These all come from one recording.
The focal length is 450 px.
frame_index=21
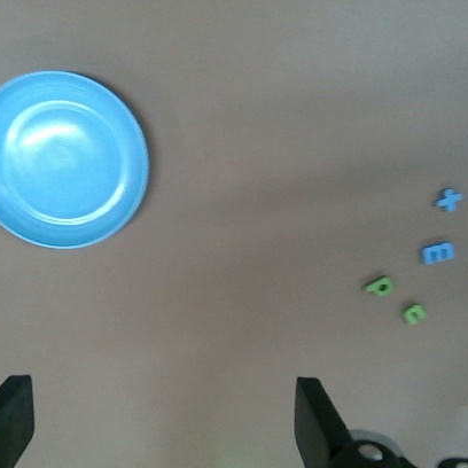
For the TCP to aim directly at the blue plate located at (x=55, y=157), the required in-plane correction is 5.9 inches left and 4.7 inches up.
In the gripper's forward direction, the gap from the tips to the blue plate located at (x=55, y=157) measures 14.3 inches.
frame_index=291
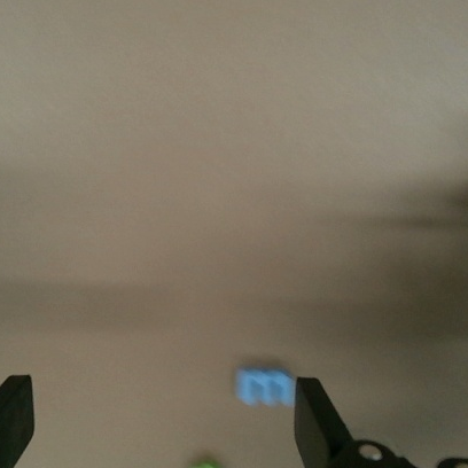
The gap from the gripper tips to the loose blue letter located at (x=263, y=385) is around 6.7 inches.
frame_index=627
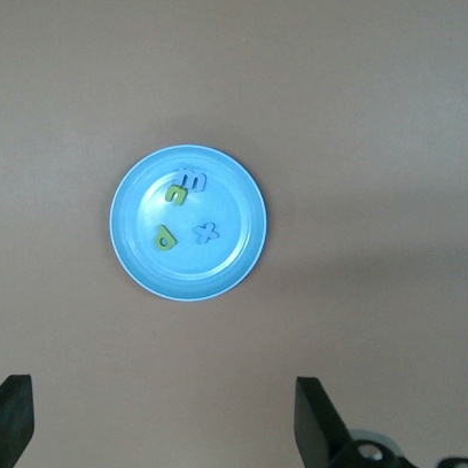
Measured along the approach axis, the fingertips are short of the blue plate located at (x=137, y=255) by 16.8 inches.
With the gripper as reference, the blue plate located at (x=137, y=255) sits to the left.
